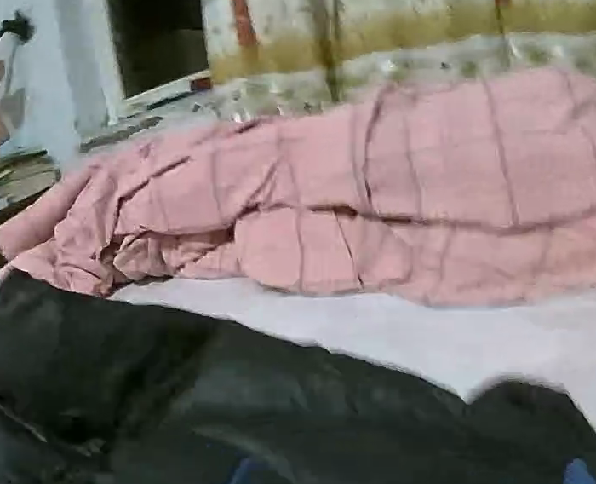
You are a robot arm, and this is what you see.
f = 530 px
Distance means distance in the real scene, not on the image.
the spot at (152, 266) → the spot at (333, 120) length: 44.7 cm
sensor-to-spot at (449, 309) distance: 57.6 cm
camera depth of the spot at (152, 266): 96.2 cm
deeper of the spot at (333, 120) and the spot at (178, 1): the spot at (178, 1)
depth reading for the spot at (298, 329): 62.9 cm
distance the spot at (472, 123) to the spot at (178, 1): 139.2 cm
the spot at (298, 329) to the spot at (420, 215) dist: 20.5 cm
